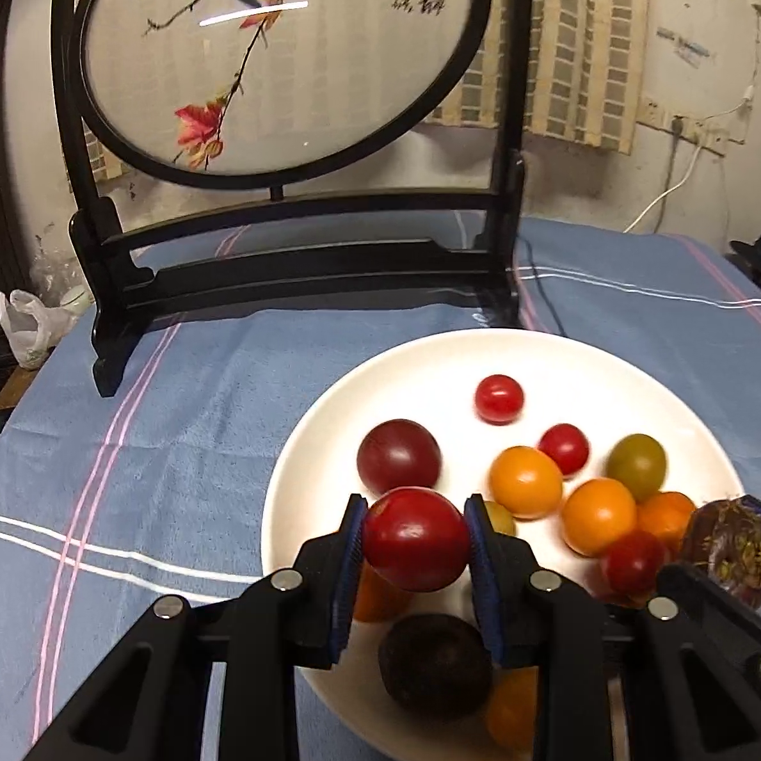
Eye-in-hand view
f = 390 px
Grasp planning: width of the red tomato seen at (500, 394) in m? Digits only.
0.029
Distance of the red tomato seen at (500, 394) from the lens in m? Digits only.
0.225
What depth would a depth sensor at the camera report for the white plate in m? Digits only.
0.243
